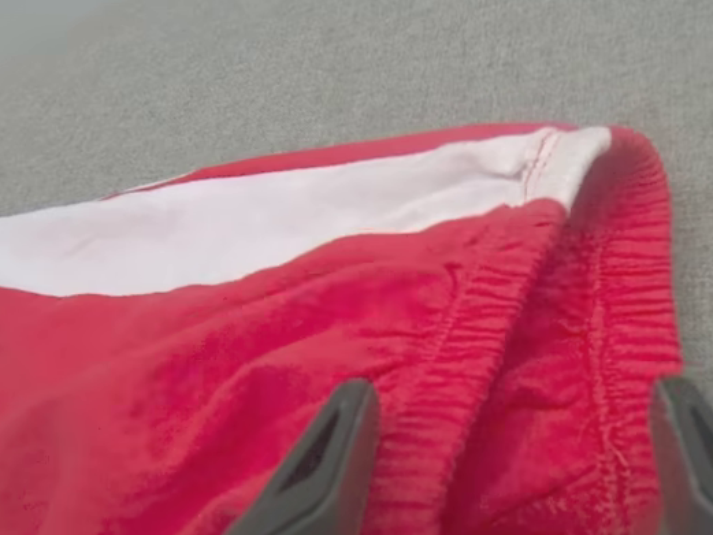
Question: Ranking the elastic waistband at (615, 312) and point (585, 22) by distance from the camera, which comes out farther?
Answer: point (585, 22)

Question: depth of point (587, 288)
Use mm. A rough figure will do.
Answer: 135

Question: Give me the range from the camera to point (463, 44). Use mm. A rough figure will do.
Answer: 220

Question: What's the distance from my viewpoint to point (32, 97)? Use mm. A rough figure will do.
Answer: 405

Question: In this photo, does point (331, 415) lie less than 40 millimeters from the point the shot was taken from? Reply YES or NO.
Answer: NO.

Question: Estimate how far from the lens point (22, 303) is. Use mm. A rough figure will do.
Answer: 235

